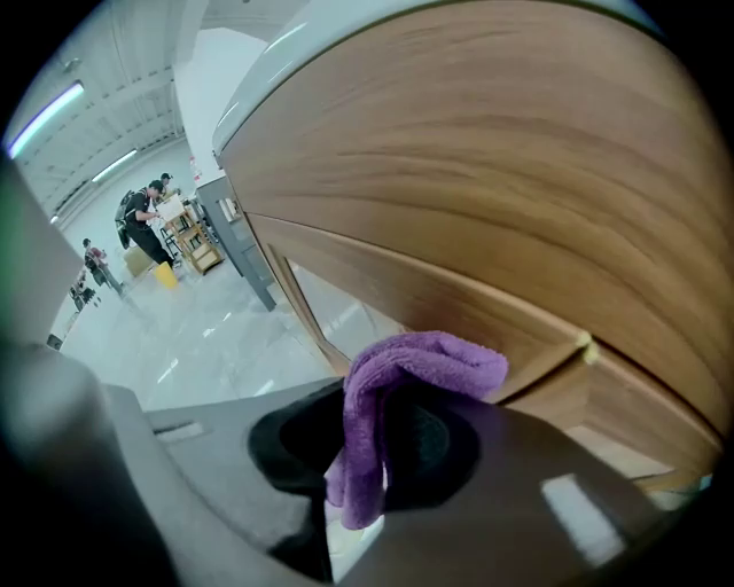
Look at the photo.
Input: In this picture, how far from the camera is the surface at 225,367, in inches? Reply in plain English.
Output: Judging by eye, the surface at 225,367 is 29.2 inches from the camera.
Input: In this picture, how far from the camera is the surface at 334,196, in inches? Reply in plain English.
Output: Judging by eye, the surface at 334,196 is 3.1 inches from the camera.
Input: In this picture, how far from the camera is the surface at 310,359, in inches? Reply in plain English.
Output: Judging by eye, the surface at 310,359 is 30.2 inches from the camera.
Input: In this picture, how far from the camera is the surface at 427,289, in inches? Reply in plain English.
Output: Judging by eye, the surface at 427,289 is 3.1 inches from the camera.
